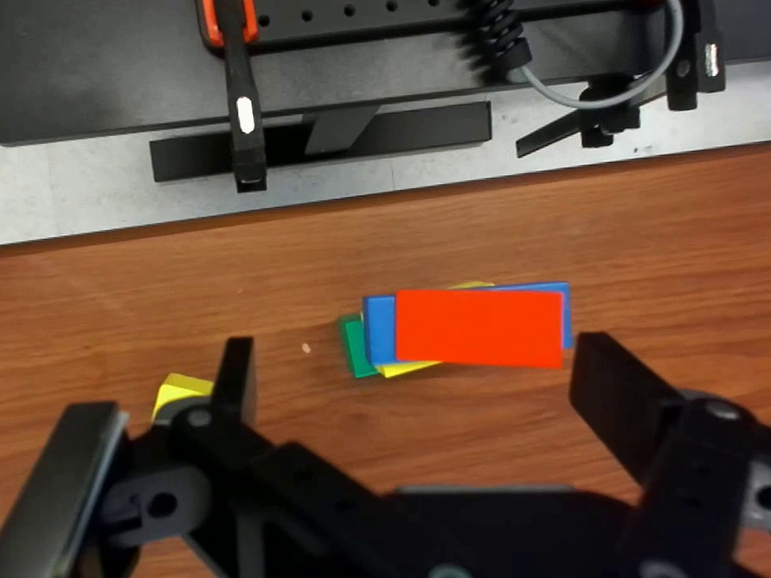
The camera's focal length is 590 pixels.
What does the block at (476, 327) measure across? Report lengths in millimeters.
30
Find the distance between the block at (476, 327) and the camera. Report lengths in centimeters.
24.4
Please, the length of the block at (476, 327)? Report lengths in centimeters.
6.6
